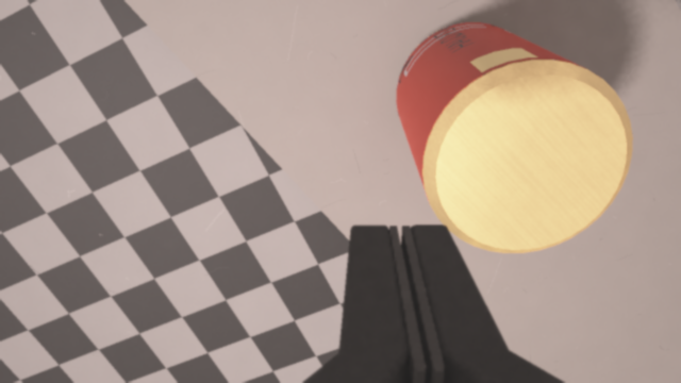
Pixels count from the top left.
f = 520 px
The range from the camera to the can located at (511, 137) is 178 mm.
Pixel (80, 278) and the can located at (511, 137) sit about 285 mm from each other.
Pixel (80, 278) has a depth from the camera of 335 mm.
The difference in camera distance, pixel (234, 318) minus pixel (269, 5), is 84 mm.
